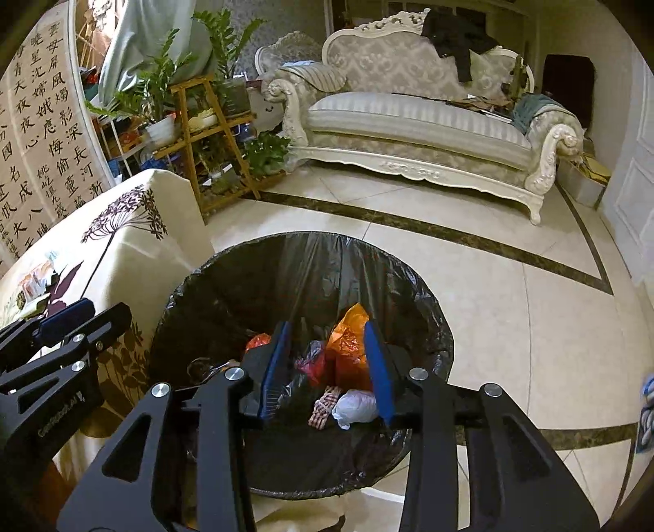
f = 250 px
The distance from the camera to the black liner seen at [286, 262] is 302 mm.
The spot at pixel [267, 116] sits 2119 mm from the camera.
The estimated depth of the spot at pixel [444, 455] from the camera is 43 mm.
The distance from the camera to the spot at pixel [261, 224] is 1227 mm.
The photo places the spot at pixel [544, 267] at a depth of 883 mm.
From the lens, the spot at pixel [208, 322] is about 271 mm away.
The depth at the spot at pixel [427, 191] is 1329 mm.
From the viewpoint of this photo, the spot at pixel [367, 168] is 1383 mm away.
